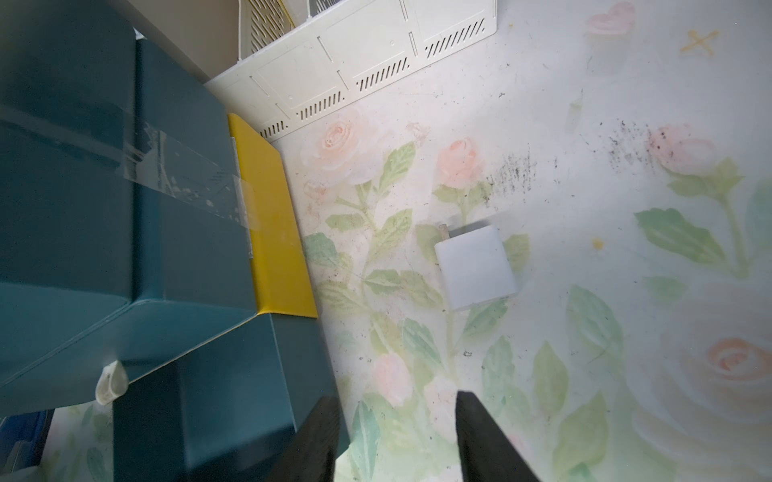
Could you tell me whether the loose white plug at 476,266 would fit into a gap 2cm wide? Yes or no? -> no
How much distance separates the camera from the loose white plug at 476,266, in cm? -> about 20.2cm
